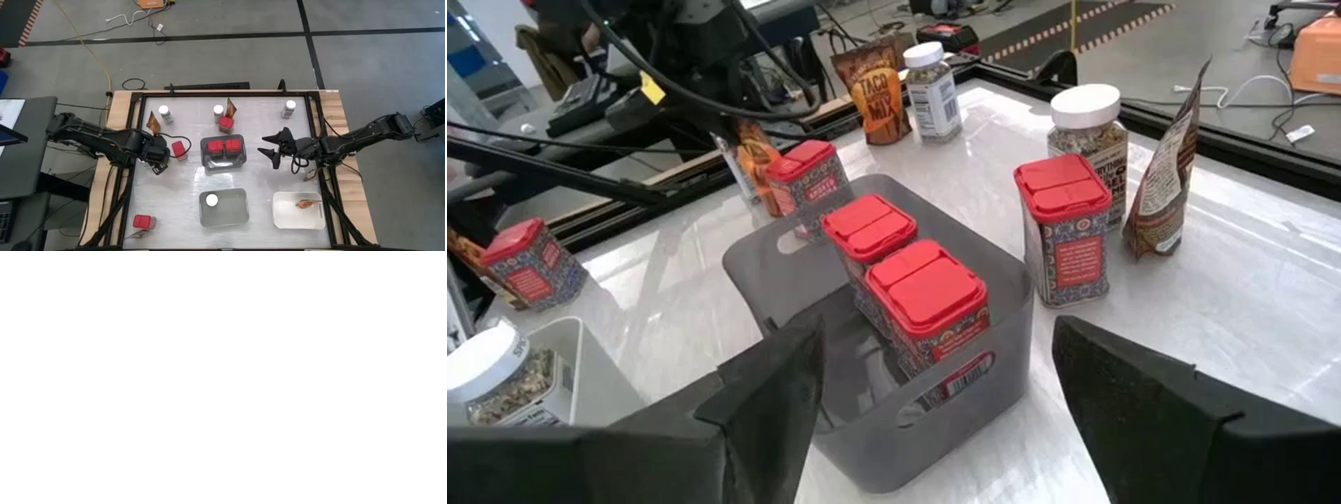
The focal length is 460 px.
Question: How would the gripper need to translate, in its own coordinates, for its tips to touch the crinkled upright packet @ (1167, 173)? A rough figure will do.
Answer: 0.17m right, 0.00m up, 0.20m forward.

